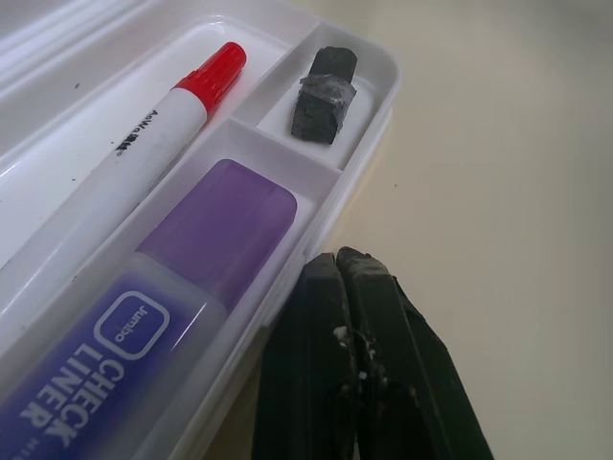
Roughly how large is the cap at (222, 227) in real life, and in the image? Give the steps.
Actual span ≈ 2.5 cm
Opposite edges: (183, 200), (267, 258)
Span in pixels = √((267 − 183)² + (258 − 200)²) = 102 px
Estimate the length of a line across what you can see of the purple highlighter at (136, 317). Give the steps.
Actual span ≈ 2.3 cm
Opposite edges: (106, 291), (192, 366)
Span in pixels = √((192 − 106)² + (366 − 291)²) = 114 px
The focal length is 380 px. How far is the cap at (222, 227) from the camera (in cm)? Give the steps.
Distance = focal length × actual span ÷ span in pixels = 380 × 2.5 ÷ 102 = 9.3 cm
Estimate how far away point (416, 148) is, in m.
0.138
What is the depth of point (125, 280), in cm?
7.7
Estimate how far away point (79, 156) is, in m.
0.110
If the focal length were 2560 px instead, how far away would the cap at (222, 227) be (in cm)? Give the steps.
Distance = focal length × actual span ÷ span in pixels = 2560 × 2.5 ÷ 102 = 62.7 cm
